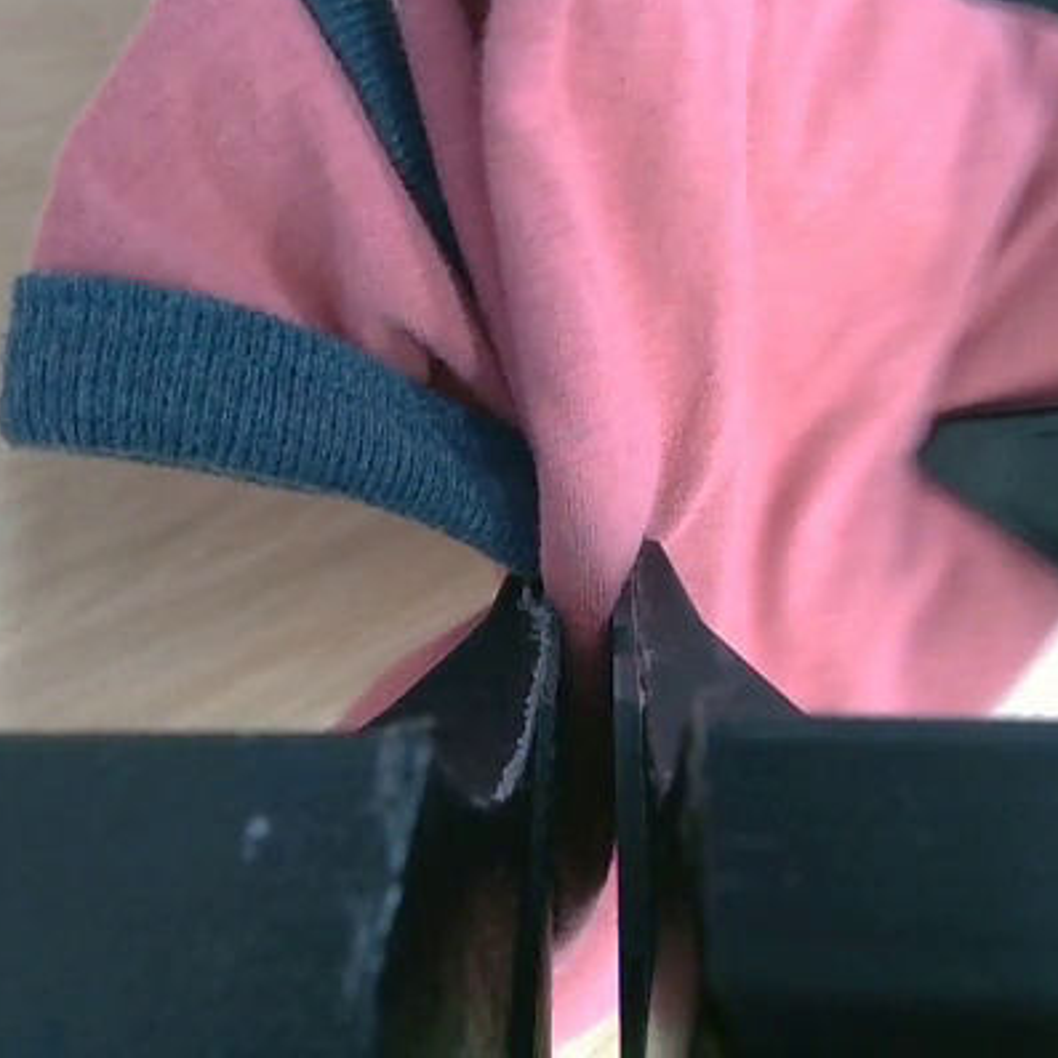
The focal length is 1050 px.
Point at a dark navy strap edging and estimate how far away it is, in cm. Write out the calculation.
Location: (134, 371)
Endpoints: (261, 484), (301, 329)
Size in the image = √((301 - 261)² + (484 - 329)²) = 160 px
Real size ≈ 1.8 cm
Depth = focal length · real size / size in the image = 1050 · 1.8 / 160 = 11.8 cm
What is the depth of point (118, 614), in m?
0.235
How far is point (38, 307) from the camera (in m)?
0.110
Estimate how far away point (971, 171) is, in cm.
20.2
